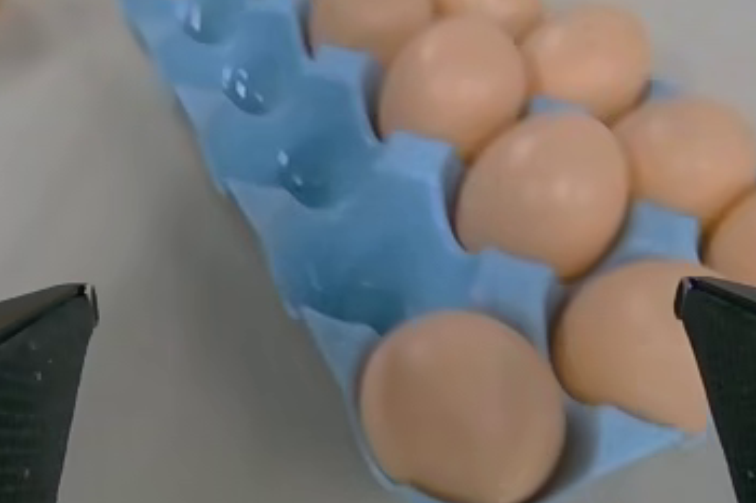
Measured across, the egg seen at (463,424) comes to 1.7in.
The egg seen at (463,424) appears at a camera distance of 6.9in.
